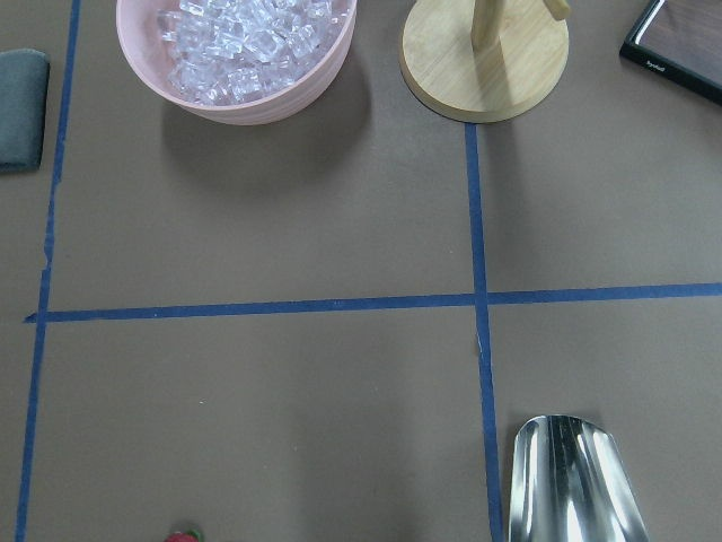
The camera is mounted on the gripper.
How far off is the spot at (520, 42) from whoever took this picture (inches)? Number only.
18.0

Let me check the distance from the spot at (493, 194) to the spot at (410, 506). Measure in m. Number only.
0.265

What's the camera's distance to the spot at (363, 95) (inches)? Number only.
19.0

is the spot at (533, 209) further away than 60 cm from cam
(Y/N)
N.

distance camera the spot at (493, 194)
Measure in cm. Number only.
44.9

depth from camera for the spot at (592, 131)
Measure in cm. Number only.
44.8

